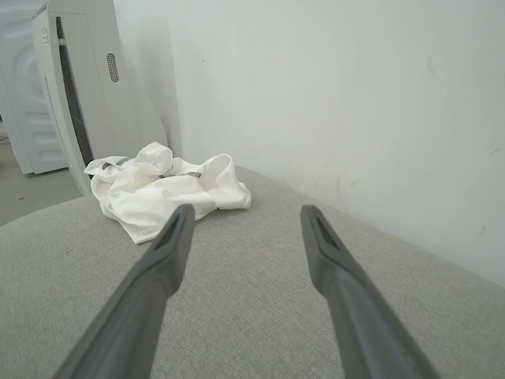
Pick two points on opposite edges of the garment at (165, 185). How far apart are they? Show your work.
Actual size ≈ 19.8 cm
Edge pixels: (100, 207), (234, 163)
Apparent size = √((234 − 100)² + (207 − 163)²) = 141 px
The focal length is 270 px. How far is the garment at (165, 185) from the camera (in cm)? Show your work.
Depth = focal length × actual size ÷ apparent size = 270 × 19.8 ÷ 141 = 37.9 cm
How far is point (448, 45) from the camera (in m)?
0.392
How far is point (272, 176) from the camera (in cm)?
76.9
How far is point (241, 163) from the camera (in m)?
0.860
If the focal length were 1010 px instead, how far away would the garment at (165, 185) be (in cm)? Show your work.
Depth = focal length × actual size ÷ apparent size = 1010 × 19.8 ÷ 141 = 141.8 cm
